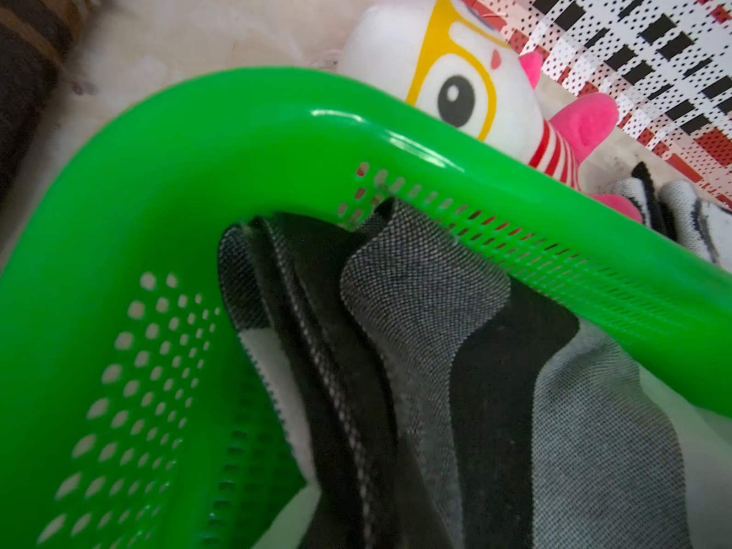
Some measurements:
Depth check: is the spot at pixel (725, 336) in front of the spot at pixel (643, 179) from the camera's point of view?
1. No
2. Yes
2
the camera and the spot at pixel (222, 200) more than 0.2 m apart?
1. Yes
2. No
2
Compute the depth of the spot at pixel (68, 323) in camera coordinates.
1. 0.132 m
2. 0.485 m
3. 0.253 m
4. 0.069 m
4
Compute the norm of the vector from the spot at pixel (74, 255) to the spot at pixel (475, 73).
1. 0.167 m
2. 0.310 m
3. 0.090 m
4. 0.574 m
1
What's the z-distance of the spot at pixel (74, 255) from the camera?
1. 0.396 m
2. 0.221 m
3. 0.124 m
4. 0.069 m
4
